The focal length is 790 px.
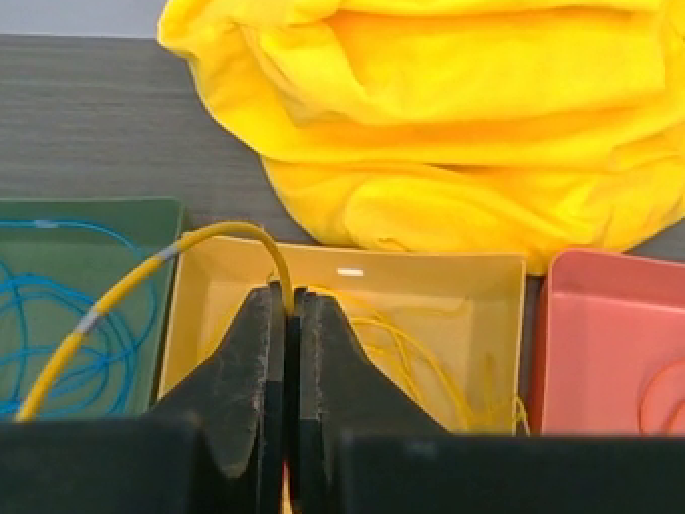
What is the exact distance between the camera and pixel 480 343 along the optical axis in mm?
457

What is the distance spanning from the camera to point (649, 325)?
1.485 feet

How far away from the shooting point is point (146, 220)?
0.46m

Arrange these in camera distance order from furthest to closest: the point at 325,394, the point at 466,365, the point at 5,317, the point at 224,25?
the point at 5,317
the point at 466,365
the point at 224,25
the point at 325,394

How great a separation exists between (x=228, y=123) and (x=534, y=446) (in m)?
0.46

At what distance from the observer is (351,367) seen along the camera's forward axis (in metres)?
0.10

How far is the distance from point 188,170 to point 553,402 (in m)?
0.27

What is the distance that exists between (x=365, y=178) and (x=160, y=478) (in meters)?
0.40

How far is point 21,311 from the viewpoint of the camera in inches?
19.00

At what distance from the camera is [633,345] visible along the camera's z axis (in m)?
0.45

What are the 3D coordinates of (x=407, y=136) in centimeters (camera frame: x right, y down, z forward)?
(3.5, -6.6, 42.6)

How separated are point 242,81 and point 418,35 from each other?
0.11 metres

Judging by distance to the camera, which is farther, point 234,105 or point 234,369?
point 234,105

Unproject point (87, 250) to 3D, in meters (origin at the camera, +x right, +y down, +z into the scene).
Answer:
(-0.162, -0.004, 0.496)

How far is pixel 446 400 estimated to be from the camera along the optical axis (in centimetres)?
44.6

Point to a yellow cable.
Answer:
(119, 287)

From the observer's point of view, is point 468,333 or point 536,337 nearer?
point 536,337

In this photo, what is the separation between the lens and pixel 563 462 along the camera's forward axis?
3.4cm
